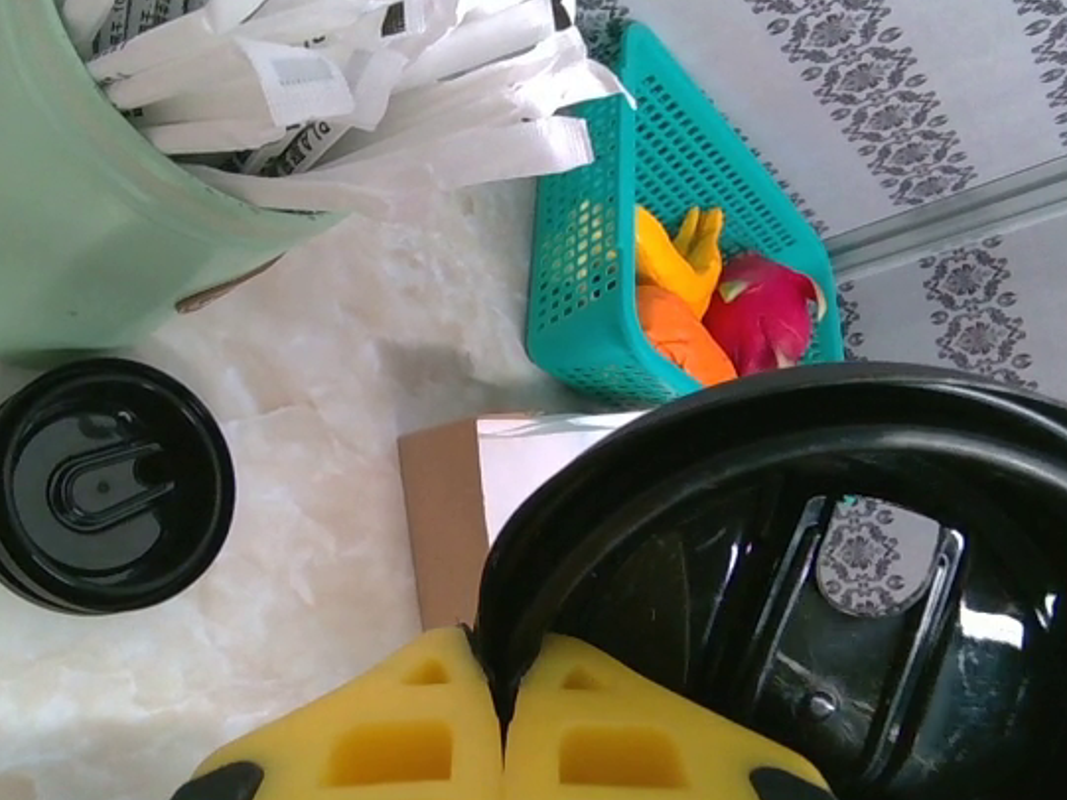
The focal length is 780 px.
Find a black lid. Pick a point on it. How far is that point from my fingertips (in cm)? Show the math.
Where the fingertips would meet: at (506, 681), depth ~ 9.4 cm
Black lid: at (99, 491), depth ~ 28.2 cm
Ahead = object depth - fingertip depth = 28.2 - 9.4 = 18.8 cm
Right of the fingertips ~ -14.7 cm
Down from the fingertips ~ 0.0 cm
Total distance = sqrt(ahead**2 + right**2 + down**2) = sqrt(18.8**2 + (-14.7)**2 + 0.0**2) = 23.9 cm
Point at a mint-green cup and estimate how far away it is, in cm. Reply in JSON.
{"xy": [42, 233], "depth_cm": 21.3}
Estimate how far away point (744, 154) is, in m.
0.63
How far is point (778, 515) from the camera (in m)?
0.10
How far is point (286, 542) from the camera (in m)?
0.36
